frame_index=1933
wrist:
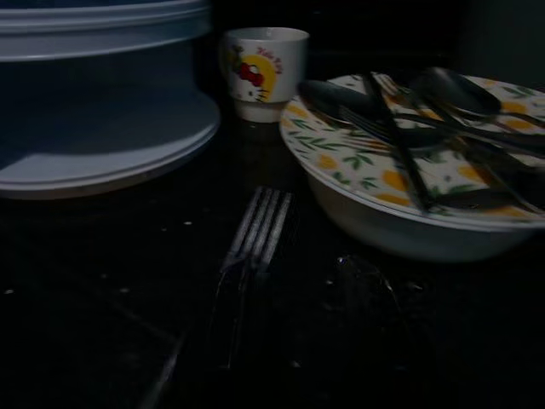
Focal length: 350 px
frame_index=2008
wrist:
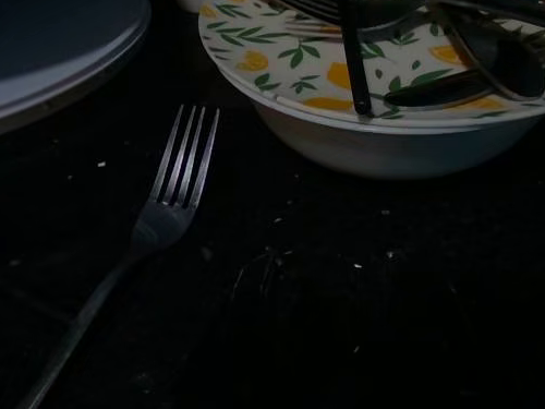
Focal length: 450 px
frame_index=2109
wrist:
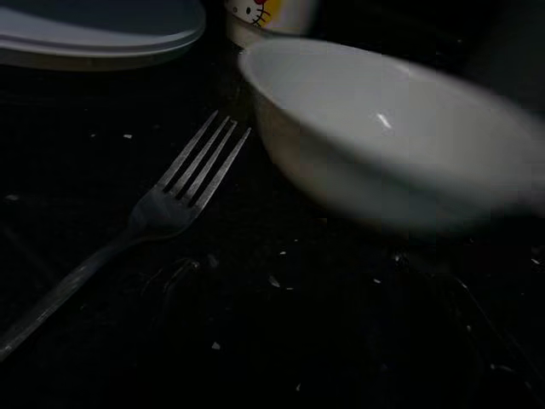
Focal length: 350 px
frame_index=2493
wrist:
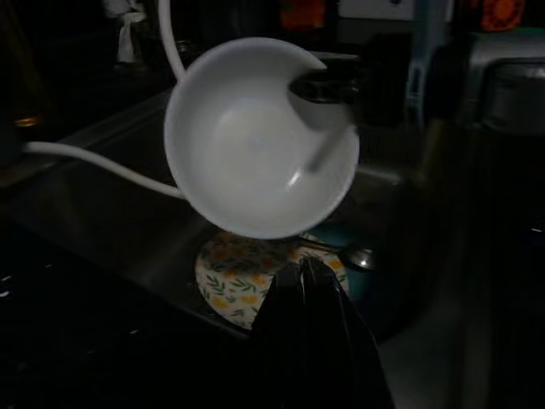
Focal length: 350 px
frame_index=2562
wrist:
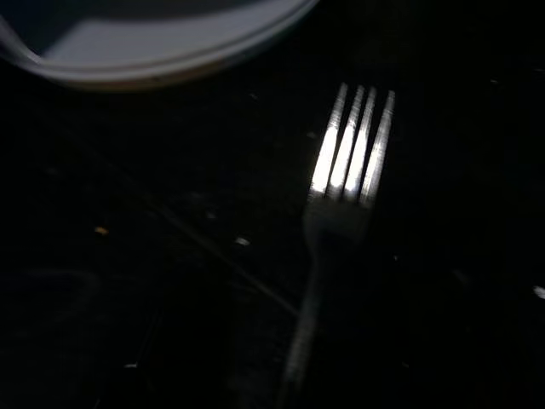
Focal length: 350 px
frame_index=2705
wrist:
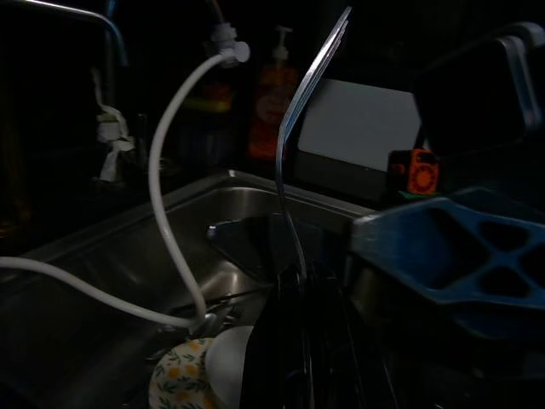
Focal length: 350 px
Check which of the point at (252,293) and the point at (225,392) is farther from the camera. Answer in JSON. {"answer": "point at (252,293)"}
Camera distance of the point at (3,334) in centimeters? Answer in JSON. {"answer_cm": 32.6}
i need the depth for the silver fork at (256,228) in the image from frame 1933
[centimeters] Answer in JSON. {"answer_cm": 18.9}
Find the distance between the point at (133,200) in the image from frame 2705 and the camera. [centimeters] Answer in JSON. {"answer_cm": 48.4}
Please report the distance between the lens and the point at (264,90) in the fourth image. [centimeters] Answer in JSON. {"answer_cm": 28.1}
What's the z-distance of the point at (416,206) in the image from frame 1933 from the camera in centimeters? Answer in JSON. {"answer_cm": 15.3}
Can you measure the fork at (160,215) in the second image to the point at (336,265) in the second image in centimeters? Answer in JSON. {"answer_cm": 7.6}
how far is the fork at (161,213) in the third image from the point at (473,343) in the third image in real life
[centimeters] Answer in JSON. {"answer_cm": 11.4}
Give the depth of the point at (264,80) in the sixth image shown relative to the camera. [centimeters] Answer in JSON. {"answer_cm": 67.9}
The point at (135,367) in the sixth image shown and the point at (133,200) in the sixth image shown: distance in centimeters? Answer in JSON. {"answer_cm": 22.9}
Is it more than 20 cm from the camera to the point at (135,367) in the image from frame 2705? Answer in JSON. {"answer": true}
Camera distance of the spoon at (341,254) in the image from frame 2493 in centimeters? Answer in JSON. {"answer_cm": 44.6}
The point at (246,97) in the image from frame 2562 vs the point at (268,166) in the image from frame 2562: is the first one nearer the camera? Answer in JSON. {"answer": false}
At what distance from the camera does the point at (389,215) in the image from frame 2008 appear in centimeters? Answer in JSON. {"answer_cm": 17.5}
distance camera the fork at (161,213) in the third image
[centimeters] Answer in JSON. {"answer_cm": 14.0}
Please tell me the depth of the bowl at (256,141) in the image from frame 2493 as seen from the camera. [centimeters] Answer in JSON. {"answer_cm": 29.0}
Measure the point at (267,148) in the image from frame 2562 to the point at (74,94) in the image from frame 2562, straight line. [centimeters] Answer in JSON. {"answer_cm": 11.2}
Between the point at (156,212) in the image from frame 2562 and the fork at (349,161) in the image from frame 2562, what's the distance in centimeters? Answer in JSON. {"answer_cm": 8.0}
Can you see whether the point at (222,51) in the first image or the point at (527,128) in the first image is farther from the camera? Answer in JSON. {"answer": "point at (222,51) in the first image"}
